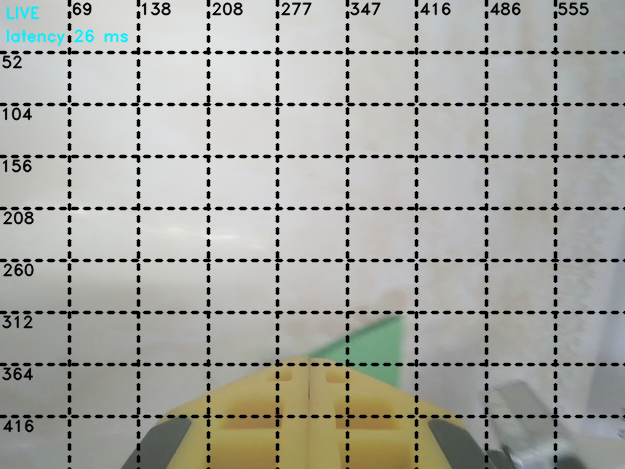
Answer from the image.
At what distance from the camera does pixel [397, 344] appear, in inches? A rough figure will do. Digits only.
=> 7
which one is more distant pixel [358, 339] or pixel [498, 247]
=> pixel [498, 247]
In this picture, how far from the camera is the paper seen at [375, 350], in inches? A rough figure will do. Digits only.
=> 7
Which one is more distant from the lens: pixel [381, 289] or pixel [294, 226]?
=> pixel [381, 289]
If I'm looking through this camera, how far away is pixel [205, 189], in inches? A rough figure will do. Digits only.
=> 4
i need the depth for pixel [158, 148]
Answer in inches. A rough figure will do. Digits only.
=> 4
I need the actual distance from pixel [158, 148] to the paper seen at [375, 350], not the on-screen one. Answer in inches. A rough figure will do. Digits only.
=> 5
